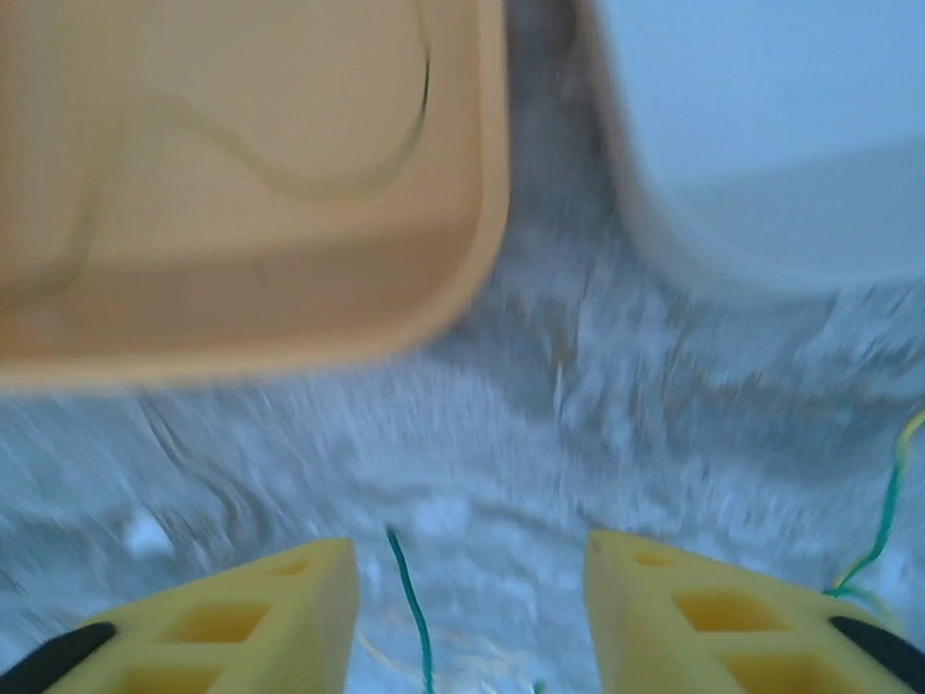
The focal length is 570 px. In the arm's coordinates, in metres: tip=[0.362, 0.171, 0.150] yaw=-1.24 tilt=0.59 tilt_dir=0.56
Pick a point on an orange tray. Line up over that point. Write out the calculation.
Orange tray: pixel (249, 187)
Spot straight below the gripper: (520, 478)
Error right in the picture: about -0.116 m
Error up in the picture: about 0.130 m
Picture right, in the arm's axes = (cos(yaw), sin(yaw)) = (cos(-1.24), sin(-1.24)) = (0.325, -0.946)
Picture up, in the arm's axes = (-sin(yaw), cos(yaw)) = (0.946, 0.325)
Move = error right * picture right + error up * picture up = -0.116 * (0.325, -0.946) + 0.130 * (0.946, 0.325) = (0.085, 0.152) m
Target = tip + move = (0.362, 0.171) + (0.085, 0.152) = (0.447, 0.323) m
Distance to move = sqrt(0.085^2 + 0.152^2) = 0.174 m
Lined up already (within 0.02 m)? 0.174 >= 0.02, so no
